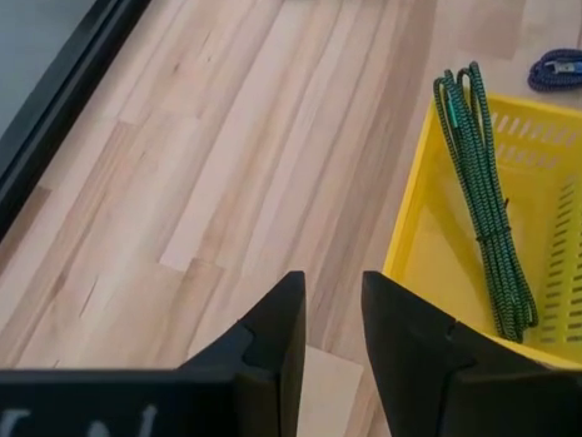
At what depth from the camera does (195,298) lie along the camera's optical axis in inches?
11.21

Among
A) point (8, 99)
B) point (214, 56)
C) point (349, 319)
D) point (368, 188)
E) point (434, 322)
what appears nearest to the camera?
point (434, 322)

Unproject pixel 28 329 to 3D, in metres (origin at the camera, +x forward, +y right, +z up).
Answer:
(0.290, -0.188, -0.080)

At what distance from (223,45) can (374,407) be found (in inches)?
12.58

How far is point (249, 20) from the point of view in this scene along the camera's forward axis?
376 millimetres

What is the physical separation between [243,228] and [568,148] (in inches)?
8.77

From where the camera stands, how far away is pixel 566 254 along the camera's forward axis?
242mm

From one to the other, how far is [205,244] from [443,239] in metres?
0.169

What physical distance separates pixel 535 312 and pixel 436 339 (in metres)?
0.215

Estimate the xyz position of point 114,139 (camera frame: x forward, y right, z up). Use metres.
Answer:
(0.343, -0.148, 0.066)

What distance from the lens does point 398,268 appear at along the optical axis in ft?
0.787

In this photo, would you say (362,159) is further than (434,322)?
Yes

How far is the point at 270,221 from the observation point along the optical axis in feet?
0.984

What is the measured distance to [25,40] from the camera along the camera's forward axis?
4.860 ft

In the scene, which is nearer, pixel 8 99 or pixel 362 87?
pixel 362 87

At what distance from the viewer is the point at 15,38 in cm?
149.6

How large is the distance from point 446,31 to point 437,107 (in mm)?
143

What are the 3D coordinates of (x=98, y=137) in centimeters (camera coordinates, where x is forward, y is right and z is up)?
(34.6, -16.3, 6.9)

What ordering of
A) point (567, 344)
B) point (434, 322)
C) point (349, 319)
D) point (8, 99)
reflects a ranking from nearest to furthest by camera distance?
point (434, 322) → point (567, 344) → point (349, 319) → point (8, 99)

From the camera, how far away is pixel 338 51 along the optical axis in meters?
0.351

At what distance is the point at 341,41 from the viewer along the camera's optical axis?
0.355 m

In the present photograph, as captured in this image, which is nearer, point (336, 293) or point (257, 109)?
point (336, 293)

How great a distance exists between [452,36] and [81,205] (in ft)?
1.106
